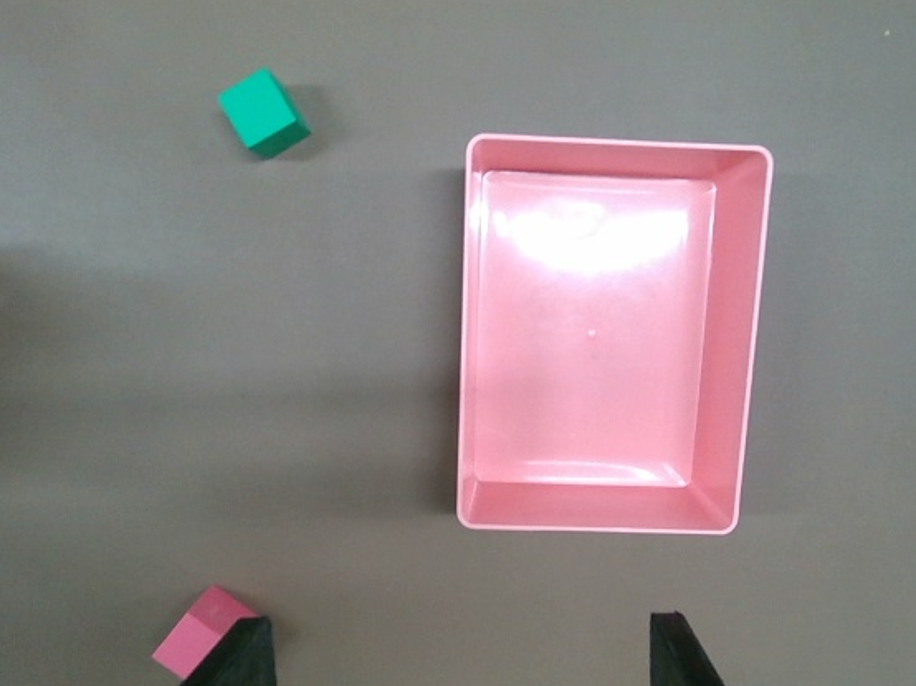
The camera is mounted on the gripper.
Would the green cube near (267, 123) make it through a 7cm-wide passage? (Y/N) Y
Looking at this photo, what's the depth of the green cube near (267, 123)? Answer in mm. 531mm
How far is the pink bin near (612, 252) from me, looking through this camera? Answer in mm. 601mm
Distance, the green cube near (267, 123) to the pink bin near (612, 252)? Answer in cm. 32.2cm
